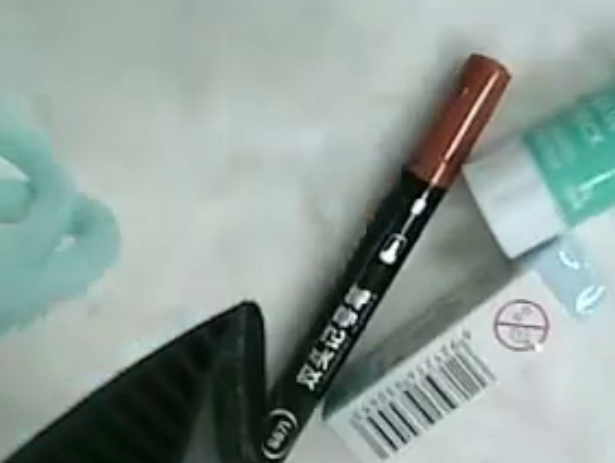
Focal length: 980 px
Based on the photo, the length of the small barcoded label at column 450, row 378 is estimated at 0.032 meters.
